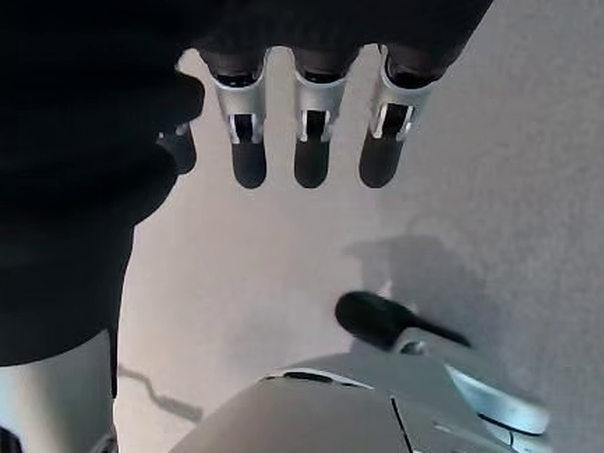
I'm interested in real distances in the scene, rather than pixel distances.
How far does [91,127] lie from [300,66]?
0.11 metres

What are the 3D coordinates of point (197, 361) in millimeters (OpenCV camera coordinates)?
(-171, 219, 685)

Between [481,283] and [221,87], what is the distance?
548 mm

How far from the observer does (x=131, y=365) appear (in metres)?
0.71

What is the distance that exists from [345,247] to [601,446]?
41.6 cm

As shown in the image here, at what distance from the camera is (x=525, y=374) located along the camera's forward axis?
1.952 ft

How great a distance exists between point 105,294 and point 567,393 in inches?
26.17

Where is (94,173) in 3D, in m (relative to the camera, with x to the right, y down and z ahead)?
(-0.031, -0.008, 0.065)

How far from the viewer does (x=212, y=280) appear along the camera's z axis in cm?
69.3

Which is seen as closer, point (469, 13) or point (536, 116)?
point (469, 13)

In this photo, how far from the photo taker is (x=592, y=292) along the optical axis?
23.23 inches

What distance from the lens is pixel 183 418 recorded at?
68.0 centimetres

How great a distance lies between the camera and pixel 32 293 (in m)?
0.07

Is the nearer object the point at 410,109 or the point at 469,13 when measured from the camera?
the point at 469,13

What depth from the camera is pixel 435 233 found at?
633 millimetres

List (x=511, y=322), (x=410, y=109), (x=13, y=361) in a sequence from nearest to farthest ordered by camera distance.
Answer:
(x=13, y=361) < (x=410, y=109) < (x=511, y=322)

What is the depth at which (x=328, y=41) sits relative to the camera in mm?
92

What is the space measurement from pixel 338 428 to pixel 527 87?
2.060 ft

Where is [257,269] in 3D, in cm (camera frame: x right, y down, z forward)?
(-7.1, 6.7, 68.0)

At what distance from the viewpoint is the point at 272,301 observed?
0.67 metres

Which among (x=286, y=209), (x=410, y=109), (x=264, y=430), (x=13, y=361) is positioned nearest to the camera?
(x=13, y=361)

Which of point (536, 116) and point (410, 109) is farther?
point (536, 116)

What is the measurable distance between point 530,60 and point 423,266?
301 millimetres
